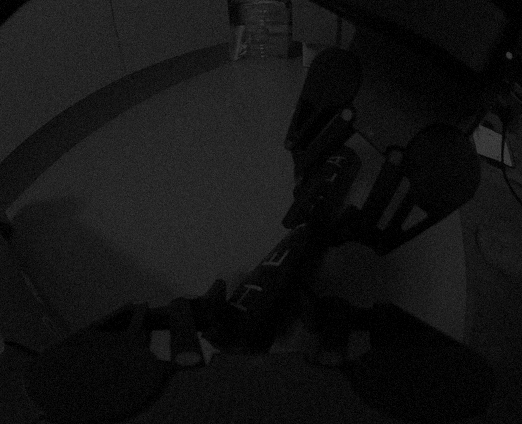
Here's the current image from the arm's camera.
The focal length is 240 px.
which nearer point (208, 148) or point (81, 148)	Point (208, 148).
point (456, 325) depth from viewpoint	14.3 centimetres.
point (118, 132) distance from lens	40.0 centimetres.
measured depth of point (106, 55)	32.2 centimetres.
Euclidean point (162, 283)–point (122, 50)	50.1 centimetres.
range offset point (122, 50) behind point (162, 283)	15.9 centimetres.
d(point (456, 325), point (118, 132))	59.3 centimetres.
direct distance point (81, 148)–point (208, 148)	30.8 centimetres.
